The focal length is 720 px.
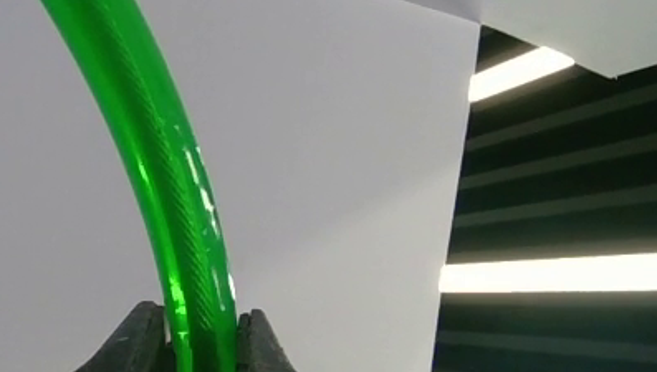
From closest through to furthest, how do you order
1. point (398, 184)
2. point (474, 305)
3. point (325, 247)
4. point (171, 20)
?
point (171, 20) < point (325, 247) < point (398, 184) < point (474, 305)

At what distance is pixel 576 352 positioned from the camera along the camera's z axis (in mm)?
2449

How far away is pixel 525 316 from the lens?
2.683 m

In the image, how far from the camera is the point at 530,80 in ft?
9.209

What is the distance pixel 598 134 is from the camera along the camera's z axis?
2.488m

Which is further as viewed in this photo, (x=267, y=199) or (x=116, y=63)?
(x=267, y=199)

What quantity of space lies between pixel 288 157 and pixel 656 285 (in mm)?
1652

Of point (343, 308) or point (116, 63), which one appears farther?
point (343, 308)

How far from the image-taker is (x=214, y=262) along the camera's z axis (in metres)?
0.122

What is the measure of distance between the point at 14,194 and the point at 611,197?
206.9 cm

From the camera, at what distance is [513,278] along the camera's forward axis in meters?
2.704

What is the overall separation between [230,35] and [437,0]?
0.281m

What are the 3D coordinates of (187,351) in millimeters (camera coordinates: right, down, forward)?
(-25, 29, 122)

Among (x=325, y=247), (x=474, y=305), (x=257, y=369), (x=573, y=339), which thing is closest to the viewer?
(x=257, y=369)

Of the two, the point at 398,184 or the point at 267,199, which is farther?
the point at 398,184

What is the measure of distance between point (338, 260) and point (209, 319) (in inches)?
32.00

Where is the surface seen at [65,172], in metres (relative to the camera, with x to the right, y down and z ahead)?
(-0.295, -0.015, 0.775)

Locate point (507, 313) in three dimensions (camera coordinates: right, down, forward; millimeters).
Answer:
(658, 481, 2764)

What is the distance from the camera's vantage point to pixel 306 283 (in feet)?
2.972

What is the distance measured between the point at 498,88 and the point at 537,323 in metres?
0.895

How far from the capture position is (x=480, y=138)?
3027mm

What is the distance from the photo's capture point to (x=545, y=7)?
0.982 m

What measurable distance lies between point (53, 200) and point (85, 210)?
0.120 feet
